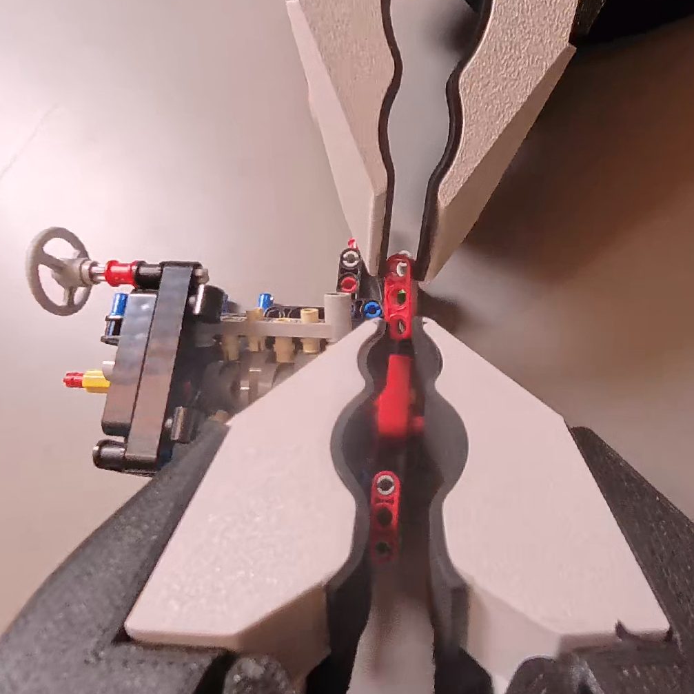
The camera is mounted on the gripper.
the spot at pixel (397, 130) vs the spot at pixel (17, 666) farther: the spot at pixel (397, 130)
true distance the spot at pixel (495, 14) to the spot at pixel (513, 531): 10.9 centimeters
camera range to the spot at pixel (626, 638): 5.9 centimeters
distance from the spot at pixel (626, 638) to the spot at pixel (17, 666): 6.8 centimeters
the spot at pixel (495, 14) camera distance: 12.2 centimeters
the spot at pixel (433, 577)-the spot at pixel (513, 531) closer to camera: the spot at pixel (513, 531)
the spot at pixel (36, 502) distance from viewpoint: 19.2 centimeters
